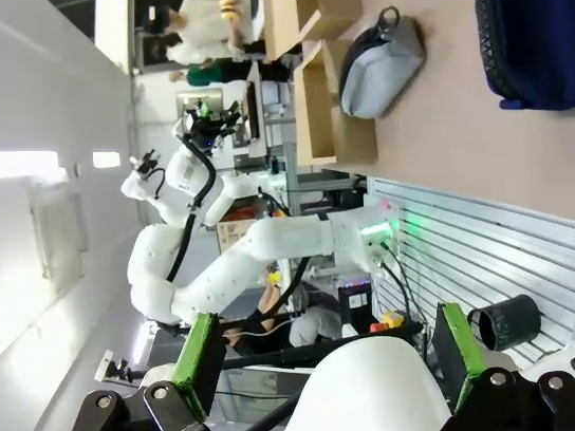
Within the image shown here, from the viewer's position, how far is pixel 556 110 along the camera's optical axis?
26.4 cm

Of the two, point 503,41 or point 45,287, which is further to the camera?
point 45,287

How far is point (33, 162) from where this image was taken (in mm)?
2448

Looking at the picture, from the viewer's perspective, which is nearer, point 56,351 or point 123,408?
point 123,408

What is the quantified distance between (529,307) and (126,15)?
6.311 m

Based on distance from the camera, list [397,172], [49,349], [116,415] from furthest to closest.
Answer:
[49,349], [397,172], [116,415]

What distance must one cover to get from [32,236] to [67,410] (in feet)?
4.155

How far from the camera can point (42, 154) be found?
8.621 ft

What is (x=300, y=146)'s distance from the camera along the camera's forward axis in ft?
3.304

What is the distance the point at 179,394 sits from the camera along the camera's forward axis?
0.313 feet

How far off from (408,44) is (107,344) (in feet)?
12.104

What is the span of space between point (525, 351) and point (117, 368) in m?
0.695

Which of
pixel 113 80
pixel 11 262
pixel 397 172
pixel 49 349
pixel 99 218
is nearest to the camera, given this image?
pixel 397 172

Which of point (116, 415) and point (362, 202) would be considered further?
point (362, 202)

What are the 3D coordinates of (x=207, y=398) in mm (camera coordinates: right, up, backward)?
(-26, -58, -111)

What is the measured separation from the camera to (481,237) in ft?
2.101

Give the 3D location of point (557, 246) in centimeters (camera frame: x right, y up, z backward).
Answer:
(38.3, -4.4, -45.3)

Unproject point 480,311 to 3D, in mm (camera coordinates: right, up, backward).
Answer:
(294, -146, -527)

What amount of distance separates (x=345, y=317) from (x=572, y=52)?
2.389 meters

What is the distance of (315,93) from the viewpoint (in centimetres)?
87.6

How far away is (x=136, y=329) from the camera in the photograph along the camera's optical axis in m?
4.299

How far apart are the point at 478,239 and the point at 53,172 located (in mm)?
3158

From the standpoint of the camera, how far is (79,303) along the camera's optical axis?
114.06 inches
